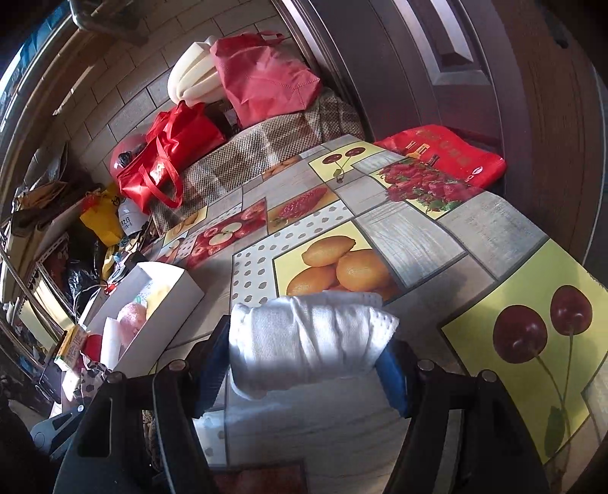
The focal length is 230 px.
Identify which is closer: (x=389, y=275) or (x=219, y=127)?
(x=389, y=275)

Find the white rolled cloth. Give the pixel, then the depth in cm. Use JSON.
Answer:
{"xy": [308, 342], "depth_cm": 9.1}

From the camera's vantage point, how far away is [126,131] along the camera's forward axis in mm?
750

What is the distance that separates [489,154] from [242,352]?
568 millimetres

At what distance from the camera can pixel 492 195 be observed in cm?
16.1

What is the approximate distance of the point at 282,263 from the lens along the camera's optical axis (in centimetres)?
24.8

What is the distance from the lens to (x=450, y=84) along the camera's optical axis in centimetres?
34.9

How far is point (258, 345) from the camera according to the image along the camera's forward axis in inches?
3.65

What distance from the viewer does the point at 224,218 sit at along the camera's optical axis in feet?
1.472

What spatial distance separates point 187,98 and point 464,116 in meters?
0.802

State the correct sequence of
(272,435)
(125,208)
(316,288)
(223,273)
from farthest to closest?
(125,208), (223,273), (316,288), (272,435)

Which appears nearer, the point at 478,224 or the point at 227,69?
the point at 478,224

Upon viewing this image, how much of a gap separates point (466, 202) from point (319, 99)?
507 millimetres

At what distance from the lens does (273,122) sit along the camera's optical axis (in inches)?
21.84

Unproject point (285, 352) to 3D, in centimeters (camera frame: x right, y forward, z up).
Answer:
(-0.6, 9.1, -3.9)

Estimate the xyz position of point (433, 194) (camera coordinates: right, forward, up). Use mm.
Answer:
(136, 208, 65)

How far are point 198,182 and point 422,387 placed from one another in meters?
0.739

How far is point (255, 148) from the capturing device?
0.606 m
